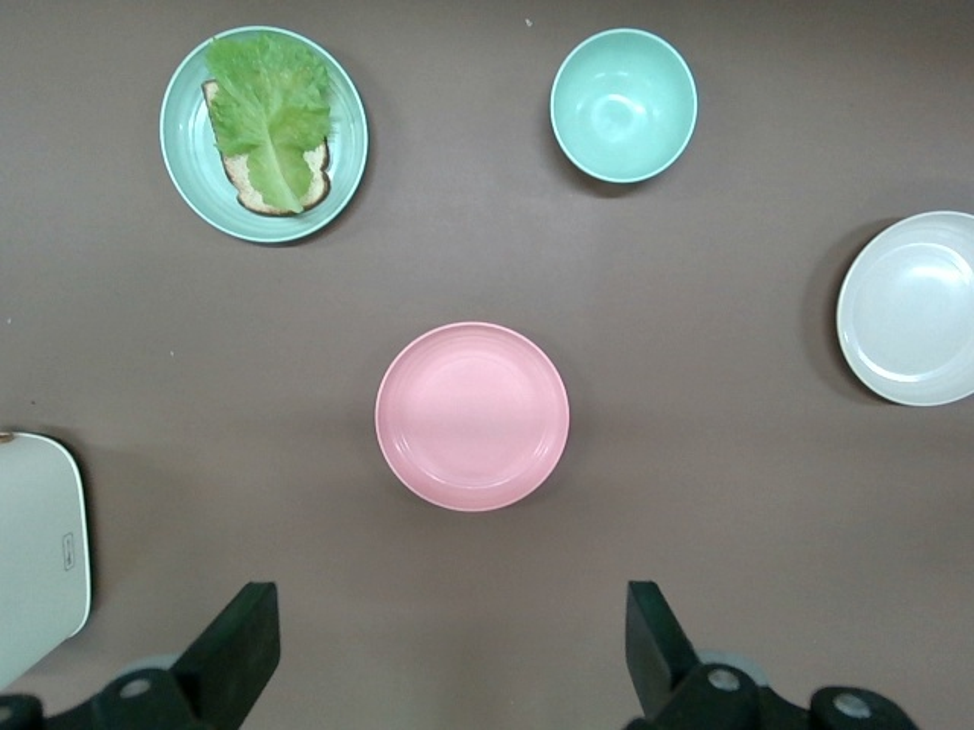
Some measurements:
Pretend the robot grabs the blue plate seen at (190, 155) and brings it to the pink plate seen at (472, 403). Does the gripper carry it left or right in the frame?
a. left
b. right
b.
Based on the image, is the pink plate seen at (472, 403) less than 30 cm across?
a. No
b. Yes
b.
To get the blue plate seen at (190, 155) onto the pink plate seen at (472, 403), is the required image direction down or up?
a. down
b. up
a.
